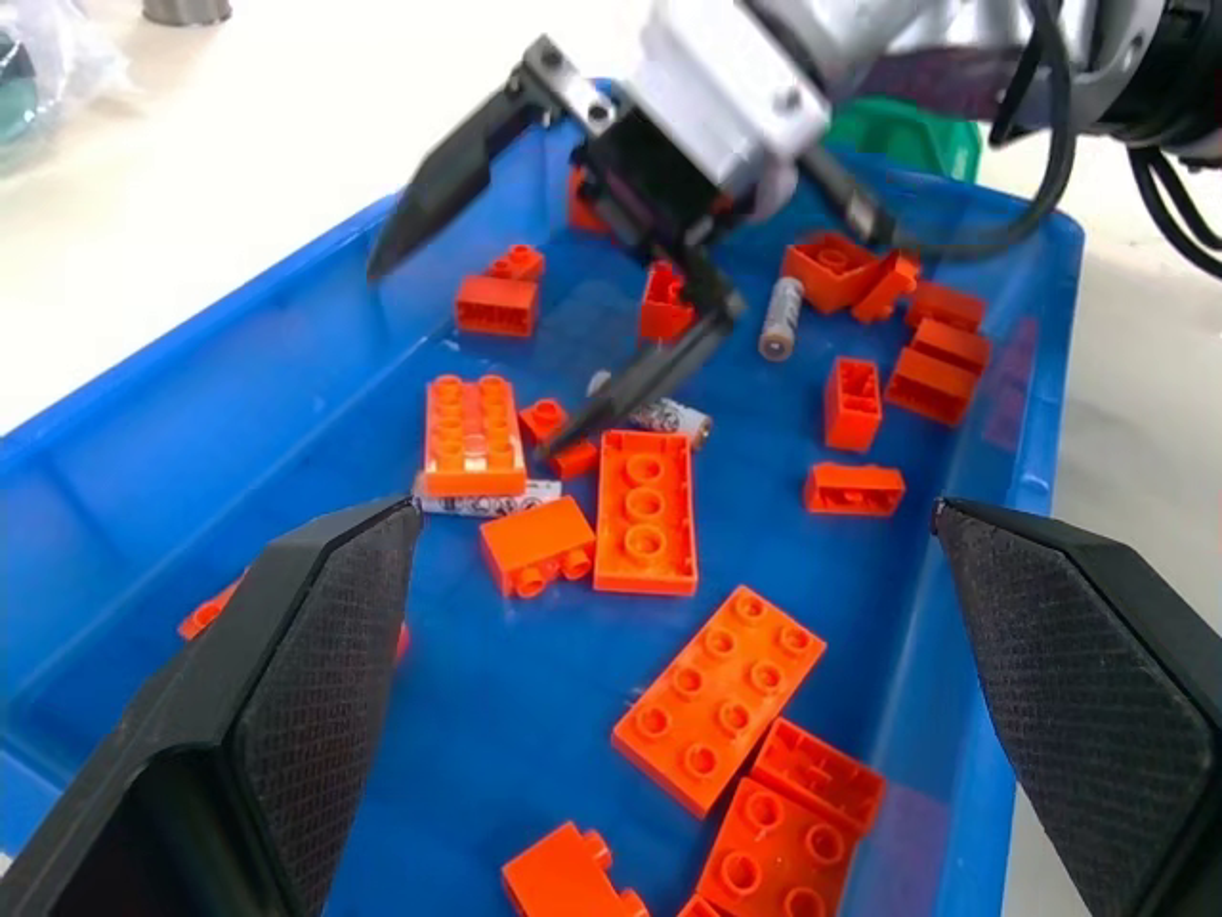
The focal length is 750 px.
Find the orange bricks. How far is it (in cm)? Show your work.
Pixel: (648, 509)
Edge pixels: (597, 510), (691, 514)
Apparent span = √((691 - 597)² + (514 - 510)²) = 94 px
True span ≈ 2.8 cm
Distance = focal length · true span / apparent span = 750 · 2.8 / 94 = 22.3 cm
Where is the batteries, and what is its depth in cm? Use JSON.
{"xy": [781, 318], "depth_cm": 29.4}
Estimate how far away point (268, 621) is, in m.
0.066
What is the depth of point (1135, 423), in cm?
30.2
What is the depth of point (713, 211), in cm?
20.5
